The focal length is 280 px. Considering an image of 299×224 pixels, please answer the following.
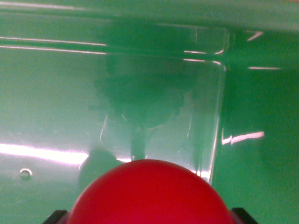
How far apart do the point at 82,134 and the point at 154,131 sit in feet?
0.21

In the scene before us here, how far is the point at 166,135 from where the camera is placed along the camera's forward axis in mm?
255

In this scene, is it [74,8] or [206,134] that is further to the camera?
[206,134]

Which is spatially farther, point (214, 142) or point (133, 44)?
point (214, 142)

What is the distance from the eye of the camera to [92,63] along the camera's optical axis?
0.770 ft

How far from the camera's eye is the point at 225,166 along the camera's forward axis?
257 millimetres

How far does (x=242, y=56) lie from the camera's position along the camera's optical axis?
0.23 meters

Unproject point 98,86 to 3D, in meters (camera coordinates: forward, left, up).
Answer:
(0.241, 0.045, 0.024)

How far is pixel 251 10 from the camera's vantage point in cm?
22.1

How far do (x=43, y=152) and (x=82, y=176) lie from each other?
0.135 ft

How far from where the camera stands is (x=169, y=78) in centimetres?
24.0

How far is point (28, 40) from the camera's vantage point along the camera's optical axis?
228 mm

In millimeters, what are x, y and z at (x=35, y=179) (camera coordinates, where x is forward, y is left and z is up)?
(264, 107, -59)

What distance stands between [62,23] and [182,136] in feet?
0.45

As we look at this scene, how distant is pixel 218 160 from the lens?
0.26 m

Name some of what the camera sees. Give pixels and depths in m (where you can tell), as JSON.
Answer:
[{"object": "round red fruit", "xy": [148, 193]}, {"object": "small round dimple", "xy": [26, 174], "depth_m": 0.262}, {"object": "green plastic bin", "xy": [56, 107], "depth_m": 0.245}, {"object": "glossy ridge", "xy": [218, 116], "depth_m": 0.249}]

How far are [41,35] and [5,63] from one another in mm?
38
